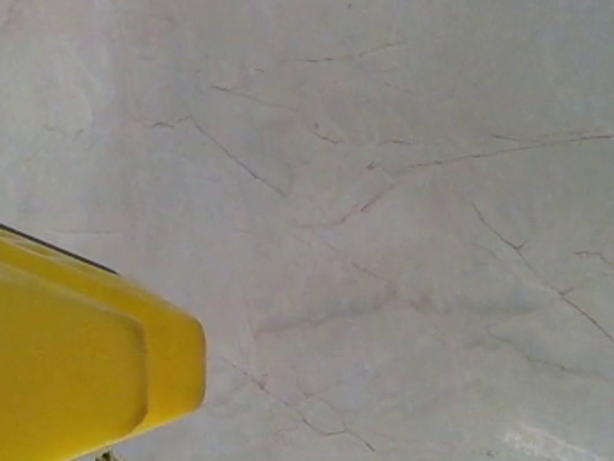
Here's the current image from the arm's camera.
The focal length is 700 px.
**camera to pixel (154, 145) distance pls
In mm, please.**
282 millimeters.

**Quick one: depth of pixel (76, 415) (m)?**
0.08 meters.

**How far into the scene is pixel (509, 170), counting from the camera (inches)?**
7 inches.

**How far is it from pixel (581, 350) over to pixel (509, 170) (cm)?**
4 centimeters.

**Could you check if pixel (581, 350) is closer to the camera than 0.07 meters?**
No.

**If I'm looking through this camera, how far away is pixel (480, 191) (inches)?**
7 inches.

